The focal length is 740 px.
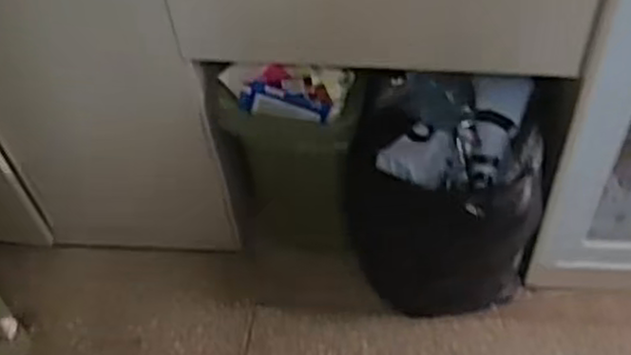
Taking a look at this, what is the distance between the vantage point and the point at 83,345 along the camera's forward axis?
5.164 ft

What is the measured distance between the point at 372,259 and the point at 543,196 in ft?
1.376

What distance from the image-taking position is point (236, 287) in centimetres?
165.2

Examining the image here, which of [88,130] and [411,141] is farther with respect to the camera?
[88,130]

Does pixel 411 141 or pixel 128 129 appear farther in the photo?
pixel 128 129

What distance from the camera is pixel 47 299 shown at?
1647 mm

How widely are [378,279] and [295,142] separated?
0.424 m

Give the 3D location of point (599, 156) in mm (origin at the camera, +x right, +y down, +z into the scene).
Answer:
(490, -36, 1215)

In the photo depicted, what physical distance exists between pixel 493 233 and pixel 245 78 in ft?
1.625

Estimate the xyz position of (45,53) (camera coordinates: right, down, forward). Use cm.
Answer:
(-53.5, -25.2, 155.8)

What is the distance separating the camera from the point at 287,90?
1253 millimetres

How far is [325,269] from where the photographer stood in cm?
164.5

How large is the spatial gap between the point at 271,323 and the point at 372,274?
0.232 metres

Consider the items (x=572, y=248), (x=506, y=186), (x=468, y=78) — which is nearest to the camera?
(x=506, y=186)

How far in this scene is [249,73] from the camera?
4.150ft

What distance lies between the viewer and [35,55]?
1553 millimetres

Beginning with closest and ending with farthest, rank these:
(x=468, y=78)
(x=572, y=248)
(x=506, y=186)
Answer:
(x=506, y=186) → (x=468, y=78) → (x=572, y=248)

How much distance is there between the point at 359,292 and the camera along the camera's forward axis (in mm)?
1608

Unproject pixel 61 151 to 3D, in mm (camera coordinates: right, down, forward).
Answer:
(-526, -58, 1639)

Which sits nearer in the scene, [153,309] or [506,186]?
[506,186]

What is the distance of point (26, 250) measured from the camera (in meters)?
1.662

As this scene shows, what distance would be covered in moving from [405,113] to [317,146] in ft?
0.537

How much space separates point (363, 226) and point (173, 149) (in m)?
0.441
